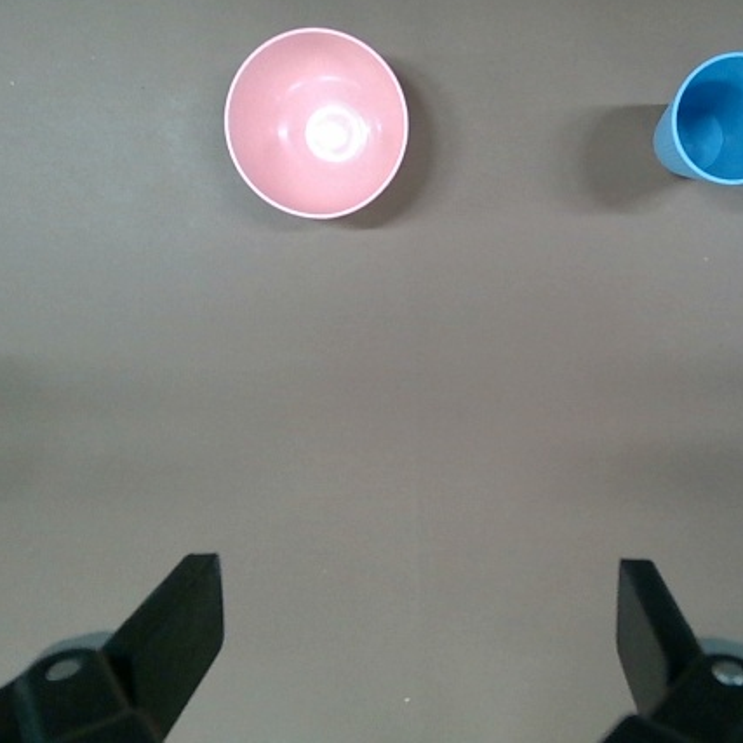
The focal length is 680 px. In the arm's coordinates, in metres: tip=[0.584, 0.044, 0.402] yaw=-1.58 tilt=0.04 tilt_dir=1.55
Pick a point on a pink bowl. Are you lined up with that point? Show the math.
Pink bowl: pixel (317, 112)
Where the gripper would land: (471, 343)
Offset right in the picture ≈ -0.119 m
Offset up in the picture ≈ 0.189 m
Picture right, in the arm's axes = (cos(yaw), sin(yaw)) = (cos(-1.58), sin(-1.58)) = (-0.009, -1.000)
Picture up, in the arm's axes = (-sin(yaw), cos(yaw)) = (1.000, -0.009)
Move = offset right × picture right + offset up × picture up = -0.119 × (-0.009, -1.000) + 0.189 × (1.000, -0.009) = (0.190, 0.117) m
Goal = tip + move = (0.584, 0.044) + (0.190, 0.117) = (0.774, 0.161) m
Distance to move = √(0.190² + 0.117²) = 0.223 m
Lined up (within 0.02 m)? 0.223 ≥ 0.02, so no
